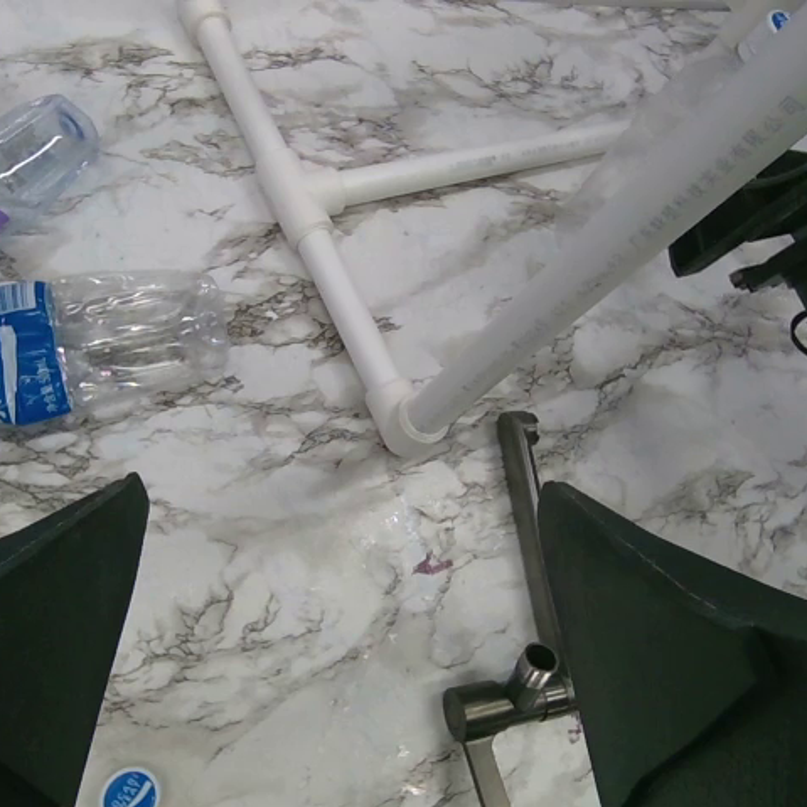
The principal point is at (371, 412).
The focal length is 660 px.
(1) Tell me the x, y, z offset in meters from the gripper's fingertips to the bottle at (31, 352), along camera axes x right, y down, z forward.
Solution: (-0.182, -0.052, 0.216)
